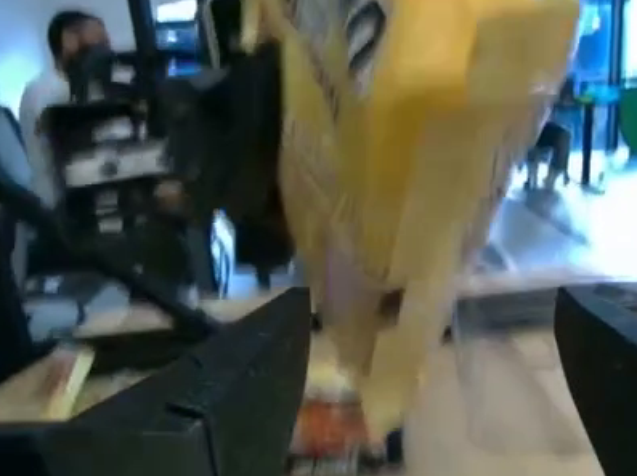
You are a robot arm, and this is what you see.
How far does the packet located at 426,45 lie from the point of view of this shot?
3.1in
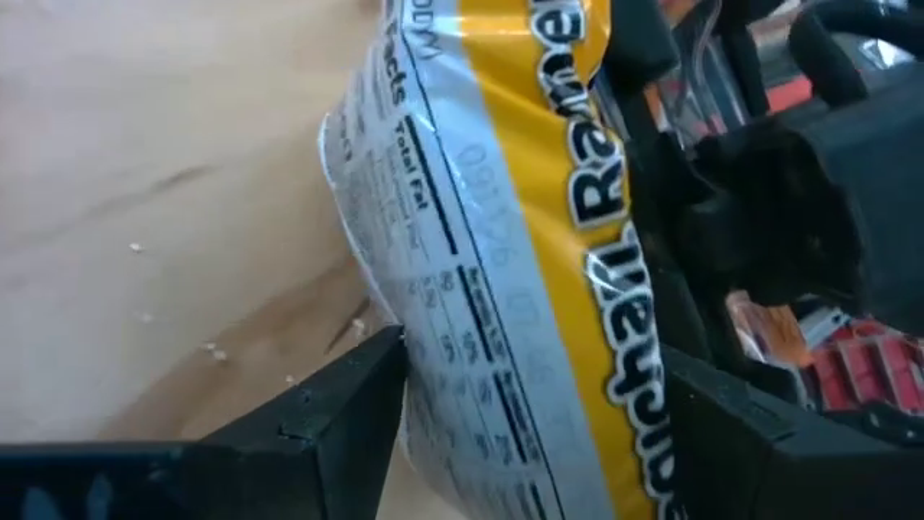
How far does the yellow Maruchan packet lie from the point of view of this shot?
2.9in
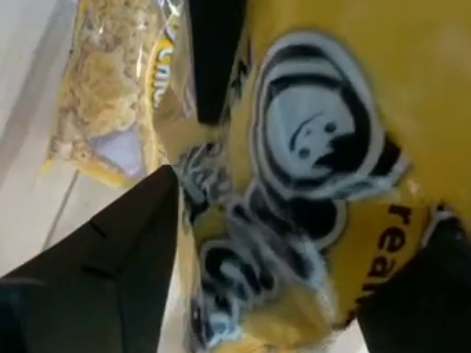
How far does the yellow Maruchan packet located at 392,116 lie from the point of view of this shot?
2.7in
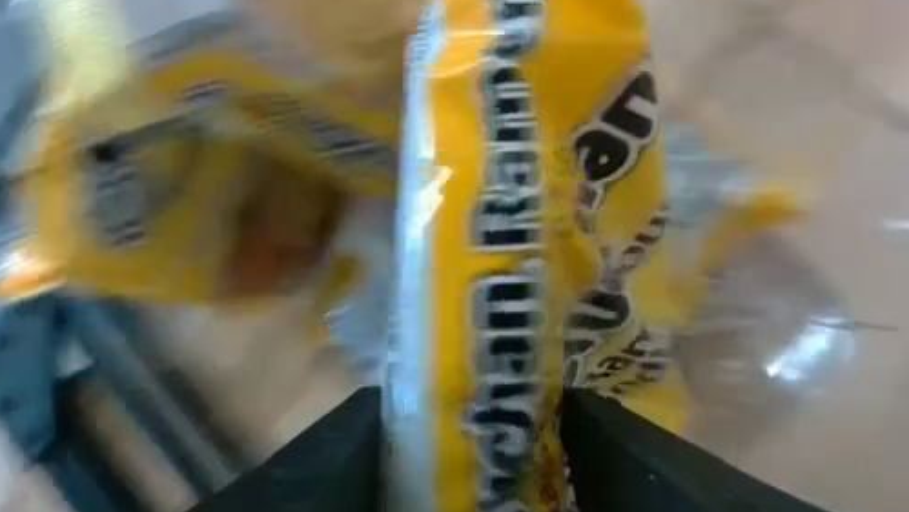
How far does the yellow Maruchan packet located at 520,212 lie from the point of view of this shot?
3.3in
